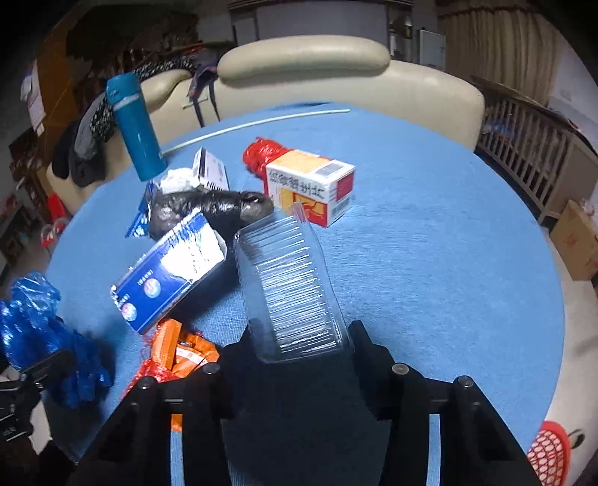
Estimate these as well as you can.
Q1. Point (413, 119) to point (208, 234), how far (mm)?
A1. 720 mm

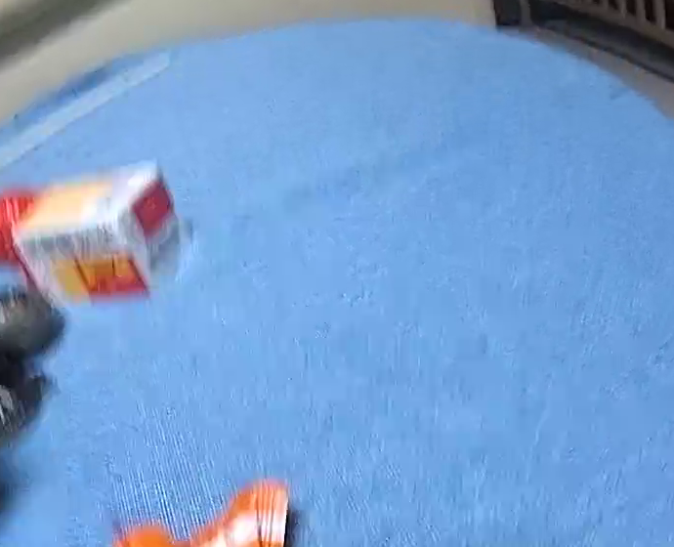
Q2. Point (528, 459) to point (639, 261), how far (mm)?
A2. 111 mm

